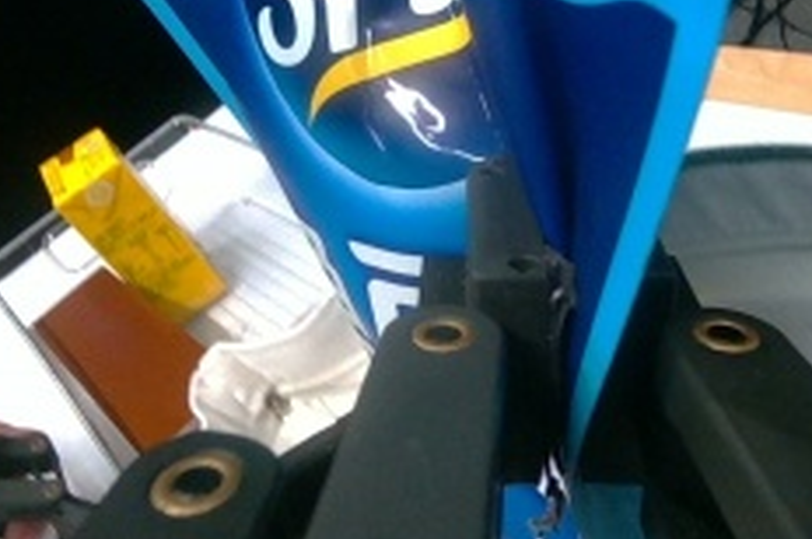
- real length of the yellow carton: 11.9 cm.
- true width of the yellow carton: 4.3 cm.
- camera range to the yellow carton: 41.1 cm.
